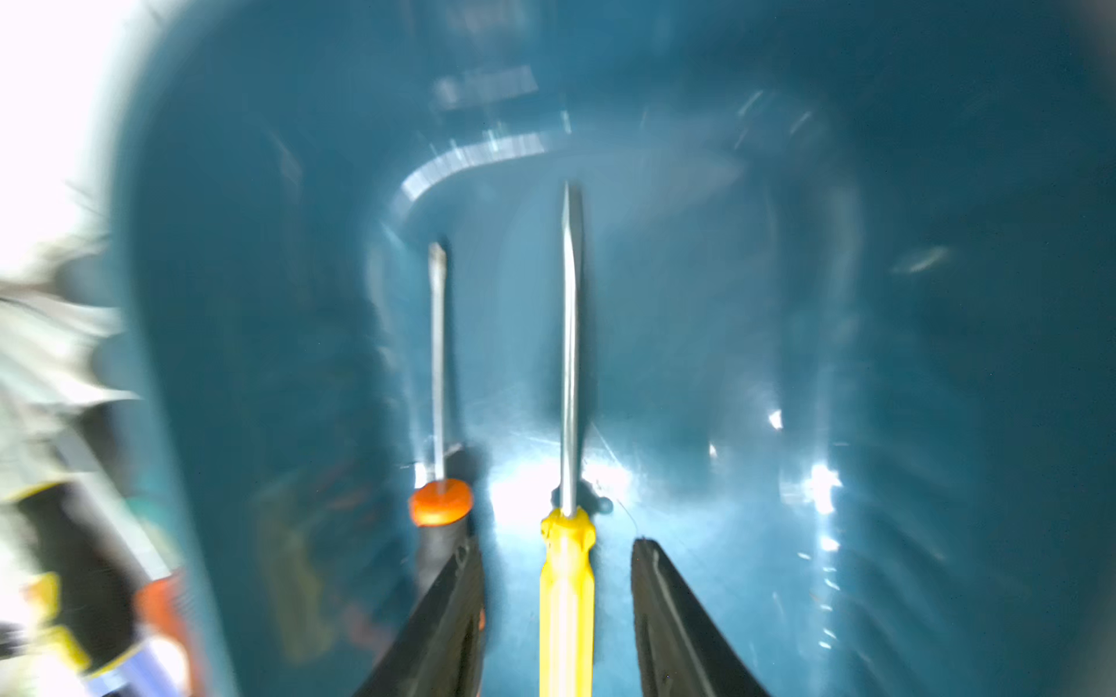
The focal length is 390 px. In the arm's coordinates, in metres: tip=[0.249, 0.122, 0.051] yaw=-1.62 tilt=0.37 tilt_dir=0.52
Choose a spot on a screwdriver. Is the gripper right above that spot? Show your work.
Screwdriver: pixel (567, 586)
Spot straight below the gripper: (575, 493)
Error right in the picture: about -0.001 m
Error up in the picture: about -0.024 m
Picture right, in the arm's axes = (cos(yaw), sin(yaw)) = (cos(-1.62), sin(-1.62)) = (-0.049, -0.999)
Picture up, in the arm's axes = (-sin(yaw), cos(yaw)) = (0.999, -0.049)
Move = error right * picture right + error up * picture up = -0.001 * (-0.049, -0.999) + (-0.024) * (0.999, -0.049) = (-0.024, 0.002) m
Goal = tip + move = (0.249, 0.122) + (-0.024, 0.002) = (0.225, 0.124) m
Distance to move = sqrt((-0.024)^2 + 0.002^2) = 0.024 m
Lined up (within 0.02 m)? 0.024 >= 0.02, so no
